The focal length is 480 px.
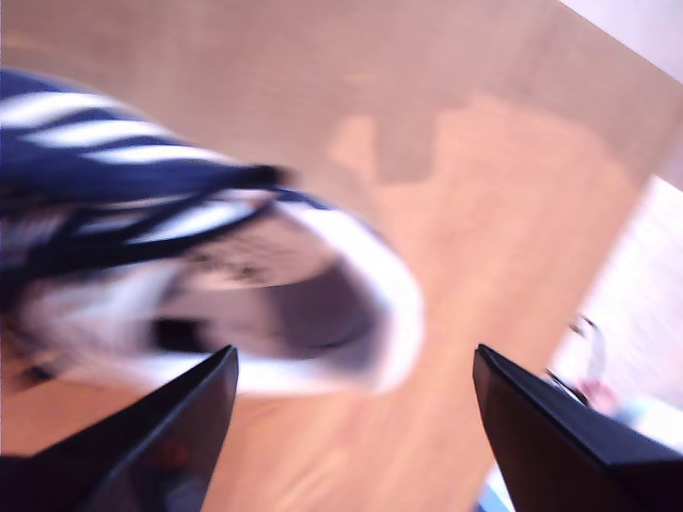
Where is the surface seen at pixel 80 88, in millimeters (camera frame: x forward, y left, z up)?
(241, 132, 83)

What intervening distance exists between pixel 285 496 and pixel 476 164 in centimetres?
21.3

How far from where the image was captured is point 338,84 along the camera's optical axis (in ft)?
0.84

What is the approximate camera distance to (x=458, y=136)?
26.6 cm

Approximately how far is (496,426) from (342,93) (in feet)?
0.63

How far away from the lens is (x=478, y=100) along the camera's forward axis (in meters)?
0.27

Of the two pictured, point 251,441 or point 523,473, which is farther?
point 251,441

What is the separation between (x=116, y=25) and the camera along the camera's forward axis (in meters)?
0.24

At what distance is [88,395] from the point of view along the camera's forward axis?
25.2 centimetres

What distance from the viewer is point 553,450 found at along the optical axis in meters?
0.09

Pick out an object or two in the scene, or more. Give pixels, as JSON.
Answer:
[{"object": "blurred shoe", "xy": [215, 257]}]

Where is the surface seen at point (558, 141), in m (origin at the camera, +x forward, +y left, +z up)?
(0.273, -0.118, 0.064)

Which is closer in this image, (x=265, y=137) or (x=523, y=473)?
(x=523, y=473)

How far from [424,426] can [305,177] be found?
0.510 ft

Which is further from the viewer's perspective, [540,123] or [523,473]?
[540,123]

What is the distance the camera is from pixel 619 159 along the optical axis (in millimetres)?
278

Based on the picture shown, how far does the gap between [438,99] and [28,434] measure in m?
0.28

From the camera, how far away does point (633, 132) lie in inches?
10.95
